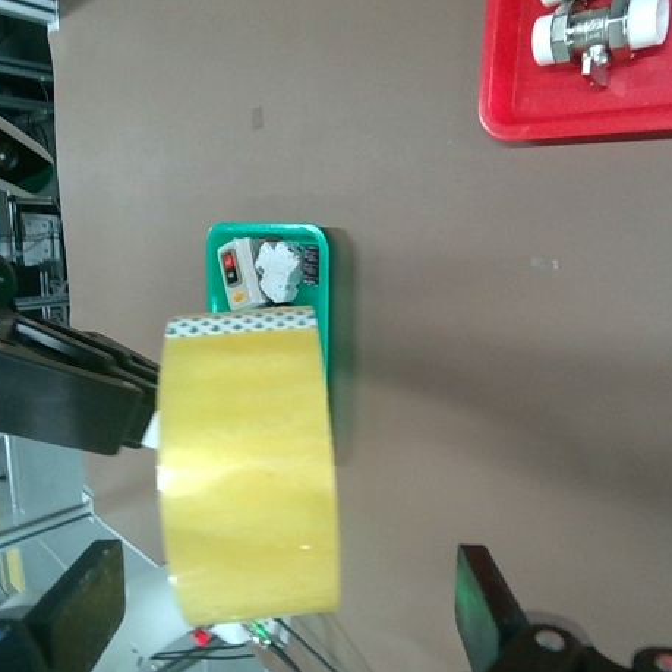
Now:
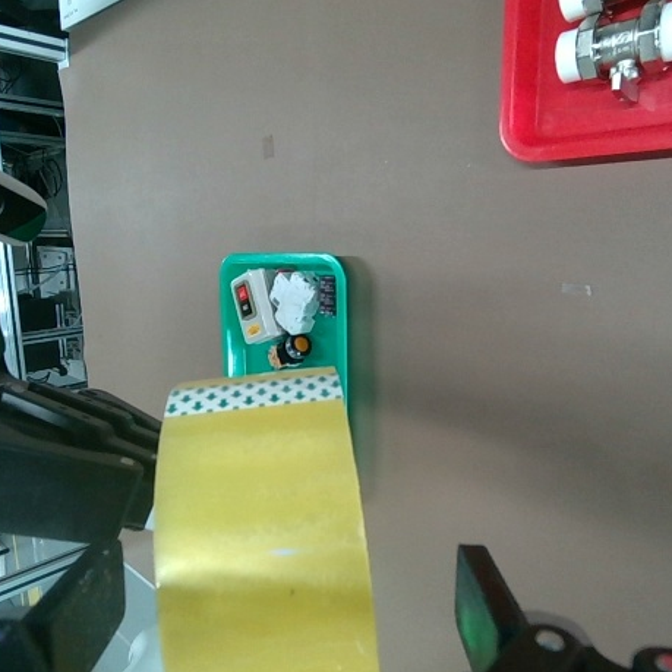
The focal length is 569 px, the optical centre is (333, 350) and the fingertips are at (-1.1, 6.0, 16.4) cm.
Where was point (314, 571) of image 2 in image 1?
[288, 458]
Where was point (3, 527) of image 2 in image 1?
[22, 433]
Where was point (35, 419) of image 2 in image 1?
[47, 348]
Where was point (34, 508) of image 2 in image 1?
[49, 417]
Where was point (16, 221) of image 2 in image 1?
[27, 173]
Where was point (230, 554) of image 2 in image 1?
[220, 443]
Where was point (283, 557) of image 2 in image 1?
[263, 447]
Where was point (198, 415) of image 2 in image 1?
[194, 337]
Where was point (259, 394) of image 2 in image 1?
[246, 322]
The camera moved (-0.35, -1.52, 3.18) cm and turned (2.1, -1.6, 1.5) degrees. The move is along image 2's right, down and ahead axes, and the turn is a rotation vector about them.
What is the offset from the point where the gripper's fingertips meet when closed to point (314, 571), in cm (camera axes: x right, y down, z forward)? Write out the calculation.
Match in image 1: (288, 458)
Lens distortion: small
Corrected for the turn = (288, 458) rotated by (-2.1, 1.6, -1.5) degrees = (307, 481)
Parallax in y = 481 − 571 = -90 px
Pixels from centre = 481 − 350 = 131 px
Depth = (focal length × move down − pixels from centre × move ahead) ÷ parallax = (569 × (-1.52) − 131 × 3.18) ÷ (-90) = (-864.88 − 416.58) ÷ (-90) = -1281.46 ÷ (-90) = 14.2 cm
Right of the camera = (x − centre x) × depth ÷ focal length = (314 − 333) × 14.2 ÷ 569 = -0.5 cm
Down from the camera = (y − centre y) × depth ÷ focal length = (571 − 350) × 14.2 ÷ 569 = 5.5 cm
From the fingertips = (right, down, depth) − fingertips = (-0.5, 5.5, 14.2) − (-1.1, 6.0, 16.4) = (0.6, -0.5, -2.2) cm
Between the fingers? yes
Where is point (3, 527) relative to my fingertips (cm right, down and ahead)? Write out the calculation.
Match in image 1: (22, 433)
Lens distortion: small
Corrected for the turn = (22, 433) rotated by (-2.1, 1.6, -1.5) degrees = (43, 461)
Parallax in y = 461 − 527 = -66 px
Pixels from centre = 461 − 350 = 111 px
Depth = (focal length × move down − pixels from centre × move ahead) ÷ parallax = (569 × (-1.52) − 111 × 3.18) ÷ (-66) = (-864.88 − 352.98) ÷ (-66) = -1217.86 ÷ (-66) = 18.5 cm
Right of the camera ≈ -10.9 cm
Down from the camera ≈ 5.8 cm
From the fingertips = (right, down, depth) − fingertips = (-10.9, 5.8, 18.5) − (-1.1, 6.0, 16.4) = (-9.8, -0.2, 2.1) cm
Between the fingers? no
